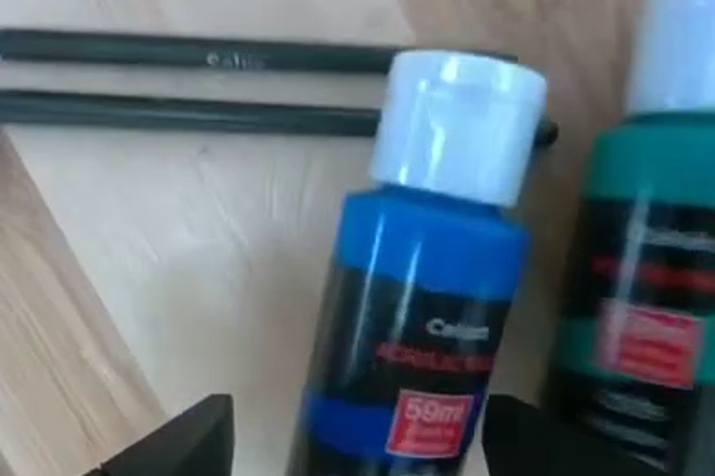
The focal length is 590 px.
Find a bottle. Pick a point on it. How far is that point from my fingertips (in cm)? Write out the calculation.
Where the fingertips would meet: pixel (372, 413), depth ≈ 11.0 cm
Bottle: pixel (429, 250), depth ≈ 9.2 cm
Forward = object depth - fingertip depth = 9.2 - 11.0 = -1.8 cm
Right of the fingertips ≈ 0.7 cm
Down from the fingertips ≈ -2.8 cm
Distance = √(forward² + right² + down²) = √((-1.8)² + 0.7² + (-2.8)²) = 3.4 cm
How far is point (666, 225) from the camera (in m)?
0.091
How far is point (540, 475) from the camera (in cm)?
8.6
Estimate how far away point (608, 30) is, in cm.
11.5
